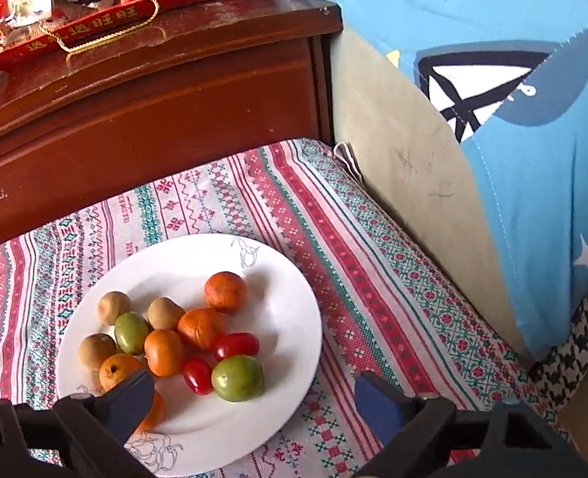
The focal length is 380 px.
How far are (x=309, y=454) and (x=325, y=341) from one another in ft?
0.261

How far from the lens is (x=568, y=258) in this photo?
0.170m

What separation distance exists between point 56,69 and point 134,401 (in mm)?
387

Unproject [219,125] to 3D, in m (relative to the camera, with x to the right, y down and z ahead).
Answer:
(-0.076, -0.122, 0.391)

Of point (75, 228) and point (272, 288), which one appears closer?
point (272, 288)

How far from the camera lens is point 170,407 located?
0.227m

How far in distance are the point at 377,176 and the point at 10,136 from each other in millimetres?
377

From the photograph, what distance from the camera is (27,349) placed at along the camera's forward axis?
27.1 cm

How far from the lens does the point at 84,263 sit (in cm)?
33.5

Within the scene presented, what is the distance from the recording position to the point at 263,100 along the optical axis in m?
0.388

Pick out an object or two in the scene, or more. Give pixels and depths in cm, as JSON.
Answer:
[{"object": "tomato", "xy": [198, 376], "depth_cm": 23.0}, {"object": "blue cushion", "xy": [542, 146], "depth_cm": 16.1}, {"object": "green fruit", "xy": [237, 378], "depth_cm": 21.5}]

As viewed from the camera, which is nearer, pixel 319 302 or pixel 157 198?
pixel 319 302

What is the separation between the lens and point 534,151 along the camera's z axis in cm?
16.7

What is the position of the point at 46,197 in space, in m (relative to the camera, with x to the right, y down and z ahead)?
(-0.276, -0.055, 0.366)

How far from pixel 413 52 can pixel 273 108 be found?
19.3 cm

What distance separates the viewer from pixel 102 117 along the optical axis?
336mm

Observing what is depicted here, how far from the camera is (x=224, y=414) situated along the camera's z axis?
0.726ft
